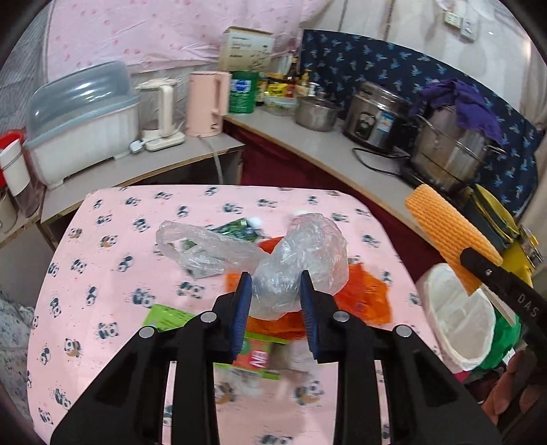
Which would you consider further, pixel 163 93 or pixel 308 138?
pixel 308 138

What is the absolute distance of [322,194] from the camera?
1.594 ft

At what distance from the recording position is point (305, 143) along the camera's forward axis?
639 millimetres

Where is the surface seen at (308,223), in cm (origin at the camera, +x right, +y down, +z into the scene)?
(2.4, 0.1, 14.8)

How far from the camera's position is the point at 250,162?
819 mm

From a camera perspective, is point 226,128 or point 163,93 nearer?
point 163,93

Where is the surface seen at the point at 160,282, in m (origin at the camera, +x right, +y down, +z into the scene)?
(-0.164, 0.086, 0.262)

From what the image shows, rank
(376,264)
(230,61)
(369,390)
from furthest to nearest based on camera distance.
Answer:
(230,61) → (376,264) → (369,390)

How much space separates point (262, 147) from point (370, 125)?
0.419 metres

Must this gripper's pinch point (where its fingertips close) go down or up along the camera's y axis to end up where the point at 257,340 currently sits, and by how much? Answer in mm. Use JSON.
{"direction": "down", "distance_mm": 93}

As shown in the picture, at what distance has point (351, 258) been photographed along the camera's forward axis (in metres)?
0.355

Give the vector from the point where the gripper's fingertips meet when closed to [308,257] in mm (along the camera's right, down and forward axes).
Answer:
(22, -13, 1)

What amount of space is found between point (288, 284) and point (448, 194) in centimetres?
71.8

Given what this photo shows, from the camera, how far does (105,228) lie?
30.7 centimetres

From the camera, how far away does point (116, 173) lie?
46.1 centimetres

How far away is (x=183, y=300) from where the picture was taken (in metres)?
0.252

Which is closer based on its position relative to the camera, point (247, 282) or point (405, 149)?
point (247, 282)

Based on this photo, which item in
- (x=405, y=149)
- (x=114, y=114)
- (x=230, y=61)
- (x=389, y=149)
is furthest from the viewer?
(x=405, y=149)

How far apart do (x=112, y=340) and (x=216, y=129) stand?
73.2 centimetres

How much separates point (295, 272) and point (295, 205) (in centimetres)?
32.1

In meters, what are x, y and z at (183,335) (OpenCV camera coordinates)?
(-0.032, 0.040, 0.062)

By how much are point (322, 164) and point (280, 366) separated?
498 millimetres

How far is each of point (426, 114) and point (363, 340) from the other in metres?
0.726

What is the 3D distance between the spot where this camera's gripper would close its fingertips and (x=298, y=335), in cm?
13.7

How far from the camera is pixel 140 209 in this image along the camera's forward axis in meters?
0.359

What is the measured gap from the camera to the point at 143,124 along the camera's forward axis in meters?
0.562

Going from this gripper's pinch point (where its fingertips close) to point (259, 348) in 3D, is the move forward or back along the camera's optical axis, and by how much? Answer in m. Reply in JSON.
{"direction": "forward", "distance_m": 0.062}
